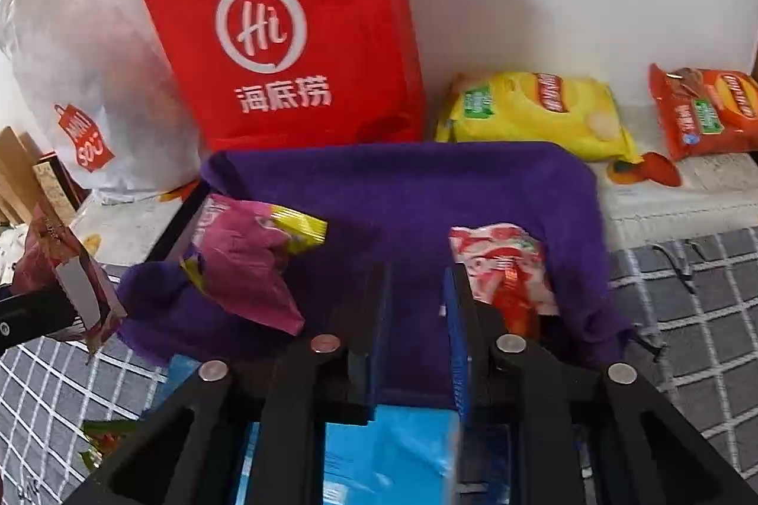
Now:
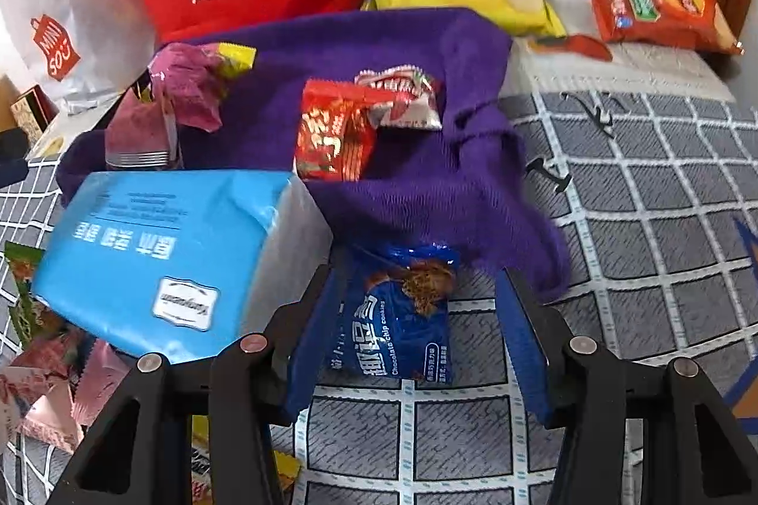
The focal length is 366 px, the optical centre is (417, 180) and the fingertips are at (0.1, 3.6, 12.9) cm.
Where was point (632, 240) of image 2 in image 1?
[708, 395]
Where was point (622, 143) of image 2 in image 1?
[701, 296]
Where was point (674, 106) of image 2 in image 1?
[741, 242]
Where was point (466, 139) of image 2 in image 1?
[591, 341]
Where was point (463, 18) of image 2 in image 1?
[552, 159]
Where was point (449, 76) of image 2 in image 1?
[551, 241]
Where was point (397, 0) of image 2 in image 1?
[478, 129]
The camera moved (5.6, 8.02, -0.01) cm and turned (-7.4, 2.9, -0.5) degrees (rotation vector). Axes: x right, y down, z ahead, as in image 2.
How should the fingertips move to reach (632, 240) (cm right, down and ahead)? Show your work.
In image 1: (708, 395)
Lens distortion: too large to triangulate
Depth by eye ≈ 15.9 cm
Right of the camera ≈ 10.8 cm
Down from the camera ≈ 3.0 cm
From the fingertips = (right, down, depth) − fingertips = (10.8, 3.0, 15.9) − (0.1, 3.6, 12.9) = (10.7, -0.6, 3.0) cm
Between the fingers? no
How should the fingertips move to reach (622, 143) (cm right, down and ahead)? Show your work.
In image 1: (701, 296)
Lens distortion: too large to triangulate
Depth by eye ≈ 20.3 cm
Right of the camera ≈ 12.9 cm
Down from the camera ≈ -2.3 cm
From the fingertips = (right, down, depth) − fingertips = (12.9, -2.3, 20.3) − (0.1, 3.6, 12.9) = (12.8, -5.9, 7.4) cm
Between the fingers? no
